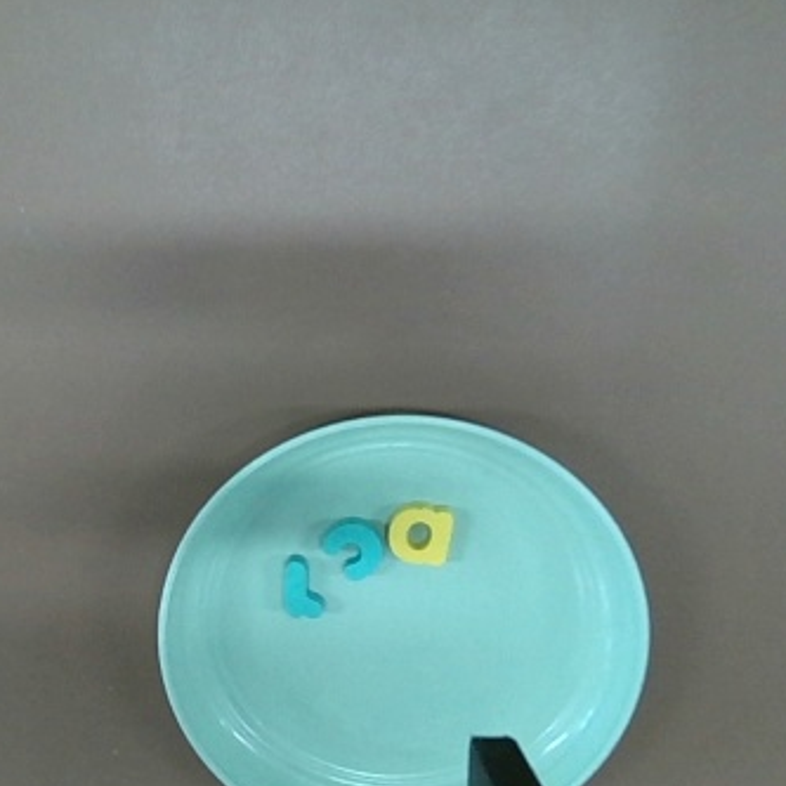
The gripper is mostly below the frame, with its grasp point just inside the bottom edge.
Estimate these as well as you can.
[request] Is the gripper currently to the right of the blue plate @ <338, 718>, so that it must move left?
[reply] no
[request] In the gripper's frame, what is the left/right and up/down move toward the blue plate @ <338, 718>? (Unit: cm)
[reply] 4.5 centimeters to the right and 9.4 centimeters down
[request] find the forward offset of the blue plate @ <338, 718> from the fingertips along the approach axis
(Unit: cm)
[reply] 23.1 centimeters
